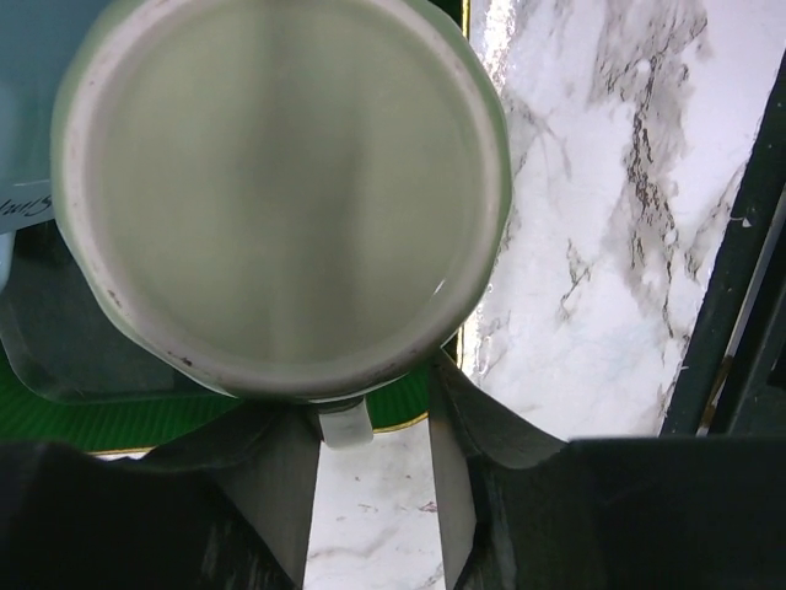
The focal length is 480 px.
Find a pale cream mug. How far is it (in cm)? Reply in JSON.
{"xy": [276, 184], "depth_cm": 10.0}
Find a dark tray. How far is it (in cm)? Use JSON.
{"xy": [111, 418], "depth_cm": 18.7}
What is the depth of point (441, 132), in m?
0.104
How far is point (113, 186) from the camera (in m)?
0.095
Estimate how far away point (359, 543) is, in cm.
23.8
